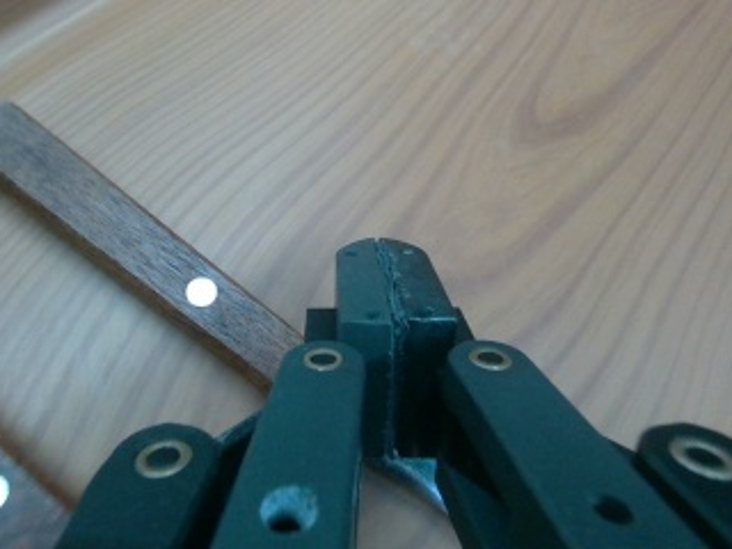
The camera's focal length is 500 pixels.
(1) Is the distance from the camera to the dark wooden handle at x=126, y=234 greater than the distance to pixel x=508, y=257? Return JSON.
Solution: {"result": false}
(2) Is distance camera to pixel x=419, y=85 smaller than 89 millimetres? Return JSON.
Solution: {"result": false}
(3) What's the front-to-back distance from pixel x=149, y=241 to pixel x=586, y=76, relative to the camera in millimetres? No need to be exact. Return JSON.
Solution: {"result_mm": 71}
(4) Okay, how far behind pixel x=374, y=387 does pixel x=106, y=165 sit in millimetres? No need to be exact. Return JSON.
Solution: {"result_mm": 33}
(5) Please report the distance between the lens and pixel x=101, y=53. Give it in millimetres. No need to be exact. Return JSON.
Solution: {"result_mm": 122}
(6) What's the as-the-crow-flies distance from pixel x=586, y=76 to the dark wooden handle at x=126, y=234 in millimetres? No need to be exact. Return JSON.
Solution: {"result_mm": 156}
